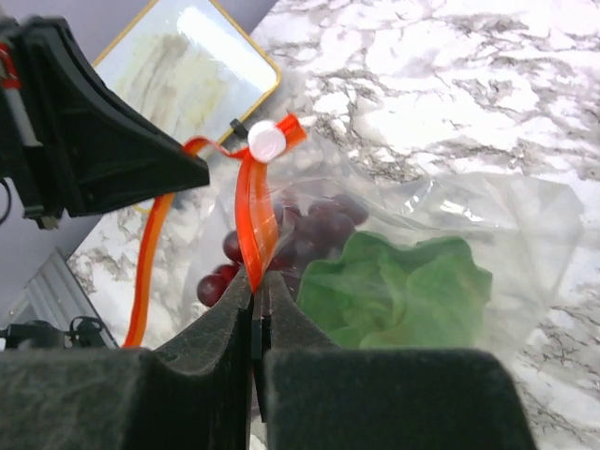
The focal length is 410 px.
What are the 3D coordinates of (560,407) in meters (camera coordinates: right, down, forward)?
(0.206, 0.145, 0.329)

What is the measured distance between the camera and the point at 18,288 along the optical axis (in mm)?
699

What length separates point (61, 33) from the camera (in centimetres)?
20.2

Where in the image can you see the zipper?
(252, 225)

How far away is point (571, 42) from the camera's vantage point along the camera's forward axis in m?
0.460

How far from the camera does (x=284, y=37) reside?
686mm

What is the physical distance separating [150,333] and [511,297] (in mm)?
434

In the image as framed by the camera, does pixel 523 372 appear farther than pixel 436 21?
No

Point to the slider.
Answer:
[265, 141]

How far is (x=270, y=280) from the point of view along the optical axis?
128 mm

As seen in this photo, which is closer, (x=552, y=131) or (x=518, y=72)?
(x=552, y=131)

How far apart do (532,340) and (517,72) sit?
299 mm

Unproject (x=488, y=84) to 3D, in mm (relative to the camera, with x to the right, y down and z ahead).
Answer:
(218, -162, 480)

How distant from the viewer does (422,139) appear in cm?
48.7

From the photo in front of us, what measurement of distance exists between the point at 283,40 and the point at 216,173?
0.859 feet

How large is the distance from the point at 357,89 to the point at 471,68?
143 mm

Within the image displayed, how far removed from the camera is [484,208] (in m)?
0.422

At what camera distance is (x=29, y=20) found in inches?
7.75

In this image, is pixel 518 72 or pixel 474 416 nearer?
pixel 474 416
